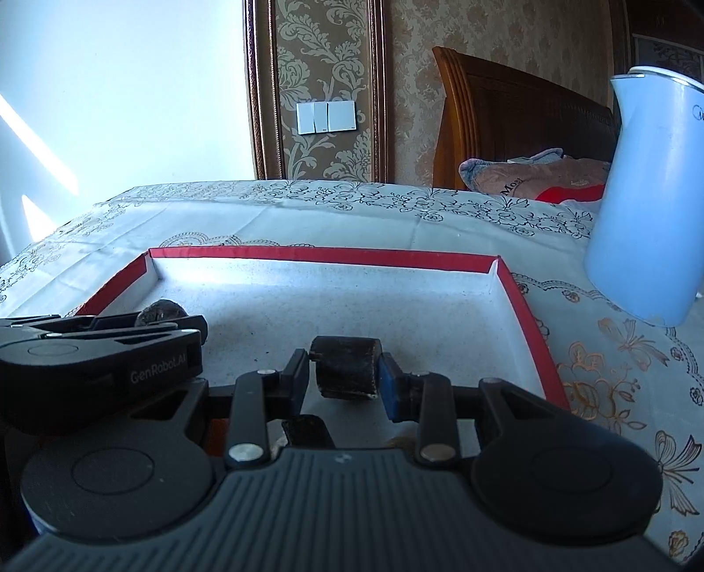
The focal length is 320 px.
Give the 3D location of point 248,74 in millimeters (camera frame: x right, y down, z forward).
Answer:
(-238, -521, 696)

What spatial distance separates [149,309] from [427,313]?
19.0 cm

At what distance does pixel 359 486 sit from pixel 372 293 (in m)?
0.212

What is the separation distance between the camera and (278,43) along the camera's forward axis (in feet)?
2.257

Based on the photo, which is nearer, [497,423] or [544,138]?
[497,423]

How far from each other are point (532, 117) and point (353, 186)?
113.8 centimetres

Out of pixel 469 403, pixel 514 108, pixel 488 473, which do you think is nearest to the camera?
pixel 488 473

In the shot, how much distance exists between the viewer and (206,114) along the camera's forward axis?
742 millimetres

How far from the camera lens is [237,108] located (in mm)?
754

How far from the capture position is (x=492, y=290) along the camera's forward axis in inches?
9.49

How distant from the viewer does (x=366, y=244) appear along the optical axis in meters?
0.344

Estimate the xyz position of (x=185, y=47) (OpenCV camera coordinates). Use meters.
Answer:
(-0.413, -0.608, 0.629)

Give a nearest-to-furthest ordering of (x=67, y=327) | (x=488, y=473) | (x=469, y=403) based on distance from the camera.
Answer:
(x=488, y=473) < (x=469, y=403) < (x=67, y=327)

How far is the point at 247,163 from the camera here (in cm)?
83.4

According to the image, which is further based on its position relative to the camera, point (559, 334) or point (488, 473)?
point (559, 334)

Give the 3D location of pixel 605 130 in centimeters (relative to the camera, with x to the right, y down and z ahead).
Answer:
(177.3, -99.9, 149.8)

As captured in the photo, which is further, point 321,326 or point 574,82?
point 574,82

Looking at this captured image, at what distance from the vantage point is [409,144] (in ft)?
3.449

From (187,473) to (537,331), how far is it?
185 mm

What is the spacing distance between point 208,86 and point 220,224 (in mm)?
553

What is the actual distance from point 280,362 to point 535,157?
1.377 m

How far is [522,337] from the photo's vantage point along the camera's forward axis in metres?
0.183

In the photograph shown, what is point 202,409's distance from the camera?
0.246 ft
